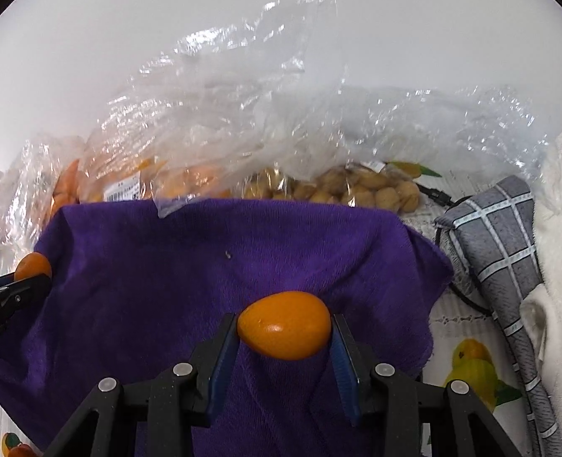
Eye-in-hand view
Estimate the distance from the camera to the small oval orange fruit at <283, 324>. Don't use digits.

ten centimetres

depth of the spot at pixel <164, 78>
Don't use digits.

twenty-one centimetres

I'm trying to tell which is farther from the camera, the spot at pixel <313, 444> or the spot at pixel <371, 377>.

the spot at pixel <313, 444>

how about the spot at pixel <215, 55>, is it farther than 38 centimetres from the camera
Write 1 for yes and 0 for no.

0

